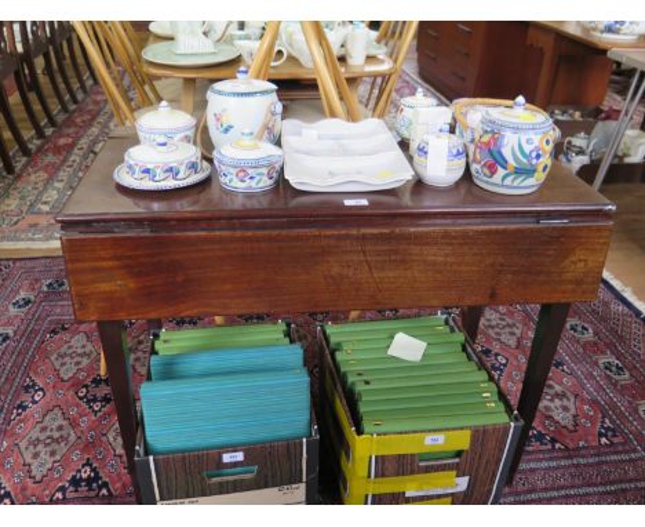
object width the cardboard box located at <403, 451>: 0.31 meters
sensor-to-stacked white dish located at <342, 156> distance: 1.62 meters
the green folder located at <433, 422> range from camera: 1.65 meters
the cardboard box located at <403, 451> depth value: 1.65 meters
